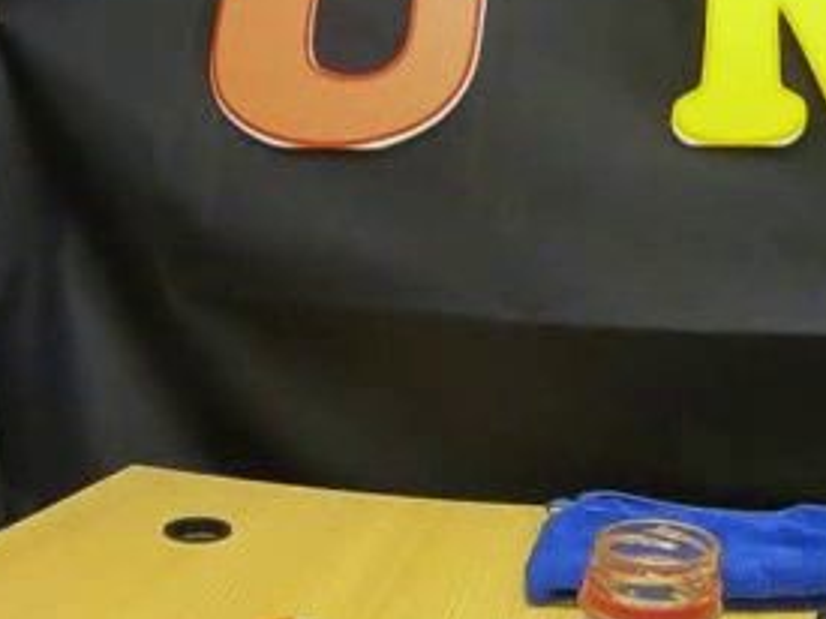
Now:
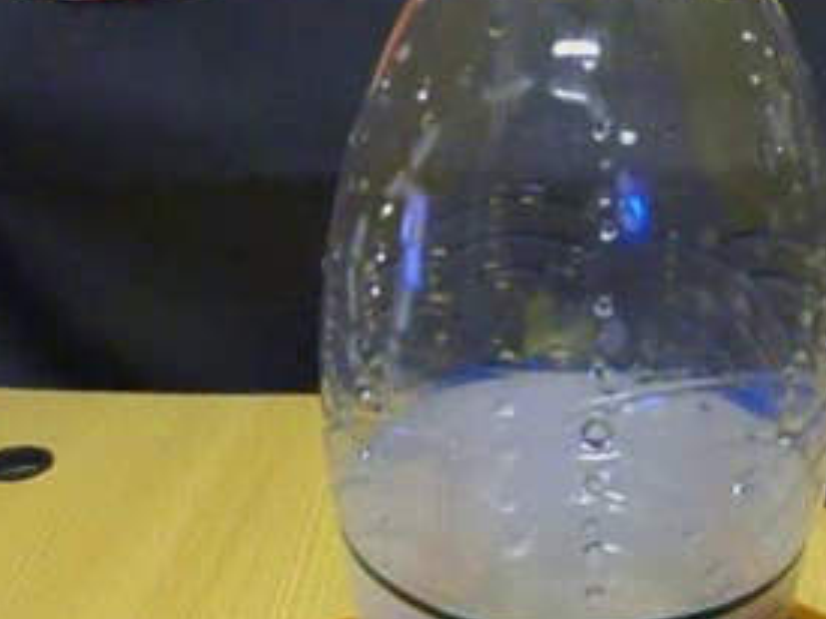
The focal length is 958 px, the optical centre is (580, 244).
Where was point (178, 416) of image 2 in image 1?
[340, 508]
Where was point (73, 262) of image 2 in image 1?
[258, 370]
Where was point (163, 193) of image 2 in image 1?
[346, 319]
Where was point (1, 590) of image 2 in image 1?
out of view
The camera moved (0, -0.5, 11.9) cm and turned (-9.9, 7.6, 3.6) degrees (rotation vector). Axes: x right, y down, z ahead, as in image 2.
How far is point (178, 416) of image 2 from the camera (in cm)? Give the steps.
Same point in image 1: (340, 508)
Lens distortion: too large to triangulate
Depth by eye ≈ 62.3 cm
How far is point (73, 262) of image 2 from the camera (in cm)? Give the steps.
Same point in image 1: (258, 370)
Lens distortion: too large to triangulate
Depth by eye ≈ 66.1 cm
